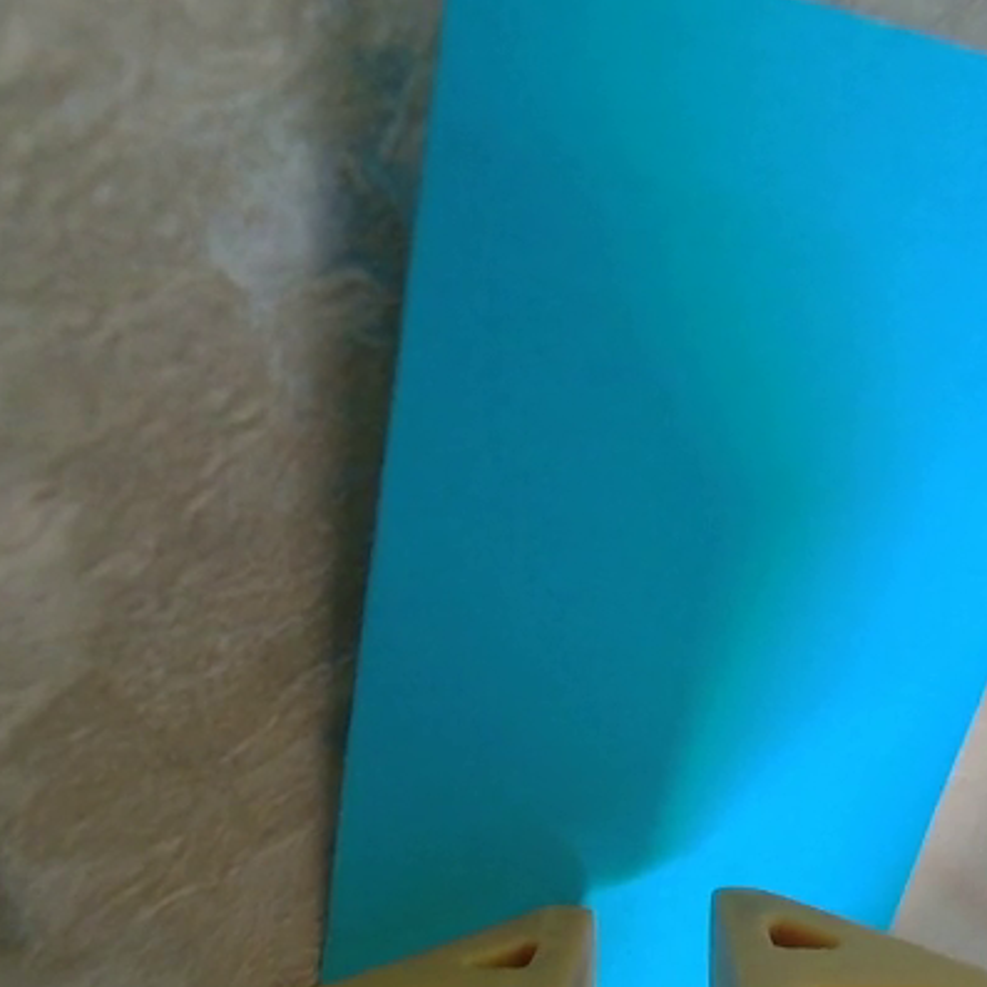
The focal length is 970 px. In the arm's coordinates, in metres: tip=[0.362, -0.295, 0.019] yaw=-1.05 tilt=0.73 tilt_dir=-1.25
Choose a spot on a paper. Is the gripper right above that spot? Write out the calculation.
Paper: at (791, 488)
Going straight down, the gripper lands at: (624, 919)
Gap right in the picture ≈ 0.017 m
Gap up in the picture ≈ 0.043 m
Picture right, in the arm's axes = (cos(yaw), sin(yaw)) = (cos(-1.05), sin(-1.05)) = (0.498, -0.867)
Picture up, in the arm's axes = (-sin(yaw), cos(yaw)) = (0.867, 0.498)
Move = gap right × picture right + gap up × picture up = 0.017 × (0.498, -0.867) + 0.043 × (0.867, 0.498) = (0.046, 0.007) m
Goal = tip + move = (0.362, -0.295) + (0.046, 0.007) = (0.408, -0.288) m
Length of the move = √(0.046² + 0.007²) = 0.047 m
Lined up (within 0.02 m)? 0.047 ≥ 0.02, so no
